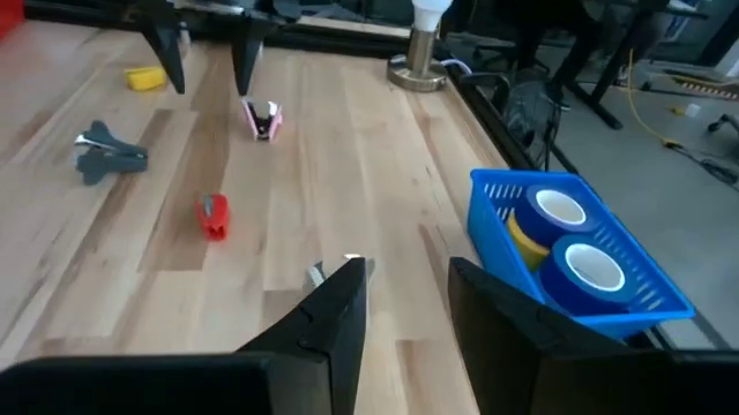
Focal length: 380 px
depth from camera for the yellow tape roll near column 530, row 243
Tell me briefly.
0.32 m or so.
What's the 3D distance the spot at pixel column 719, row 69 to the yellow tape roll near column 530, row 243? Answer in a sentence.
They're about 5.37 m apart.
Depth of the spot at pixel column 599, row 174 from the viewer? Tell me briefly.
Approximately 2.20 m.
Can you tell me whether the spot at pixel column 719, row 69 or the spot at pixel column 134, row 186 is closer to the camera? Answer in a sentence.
It's the spot at pixel column 134, row 186.
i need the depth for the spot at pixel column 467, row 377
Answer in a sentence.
The camera is 0.24 m from the spot at pixel column 467, row 377.
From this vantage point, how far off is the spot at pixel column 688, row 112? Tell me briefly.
About 3.22 m from the camera.
